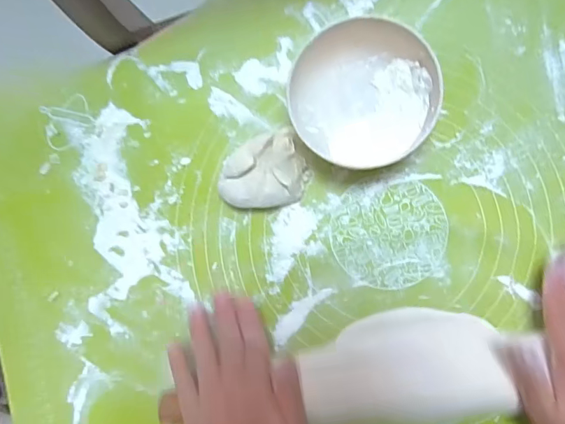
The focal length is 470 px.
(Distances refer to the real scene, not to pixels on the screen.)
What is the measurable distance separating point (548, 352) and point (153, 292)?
310 millimetres

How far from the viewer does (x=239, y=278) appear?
0.398 m

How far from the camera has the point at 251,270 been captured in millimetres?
397

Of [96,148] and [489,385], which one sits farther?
[96,148]

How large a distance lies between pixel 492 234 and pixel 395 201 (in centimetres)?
8.0

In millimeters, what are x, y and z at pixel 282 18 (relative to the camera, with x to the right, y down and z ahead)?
(0, -167, 406)

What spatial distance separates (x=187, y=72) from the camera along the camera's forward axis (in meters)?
0.406

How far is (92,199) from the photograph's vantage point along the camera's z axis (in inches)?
16.33

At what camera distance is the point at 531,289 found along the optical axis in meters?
0.371

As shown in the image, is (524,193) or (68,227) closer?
(524,193)

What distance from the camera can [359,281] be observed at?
38.6cm

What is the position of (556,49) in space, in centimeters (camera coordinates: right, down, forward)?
(22.0, -13.0, 37.9)

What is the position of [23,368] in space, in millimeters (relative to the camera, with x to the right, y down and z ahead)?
(-228, 138, 412)

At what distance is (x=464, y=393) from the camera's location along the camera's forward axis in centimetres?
36.9

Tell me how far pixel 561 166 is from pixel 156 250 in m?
0.340

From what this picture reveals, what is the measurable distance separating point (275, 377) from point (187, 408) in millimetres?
71

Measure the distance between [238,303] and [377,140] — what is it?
0.170 m

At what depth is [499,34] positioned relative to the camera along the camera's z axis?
1.268ft

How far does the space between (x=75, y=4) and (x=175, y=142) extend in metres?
0.132

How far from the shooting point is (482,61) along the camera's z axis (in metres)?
0.389

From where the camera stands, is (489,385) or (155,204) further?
(155,204)
